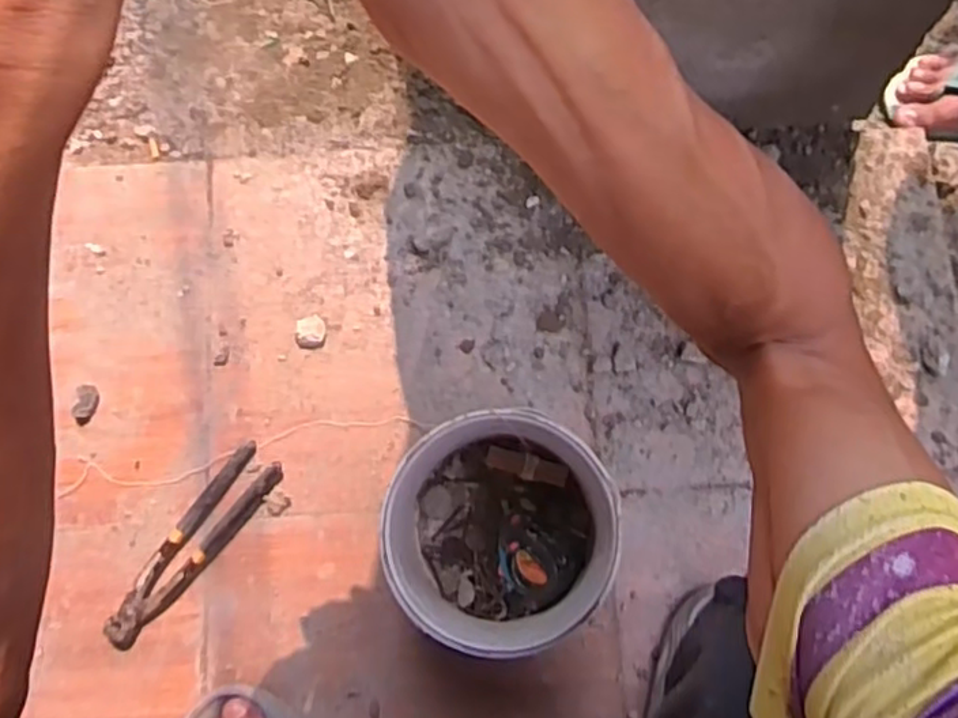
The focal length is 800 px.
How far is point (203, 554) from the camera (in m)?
0.769
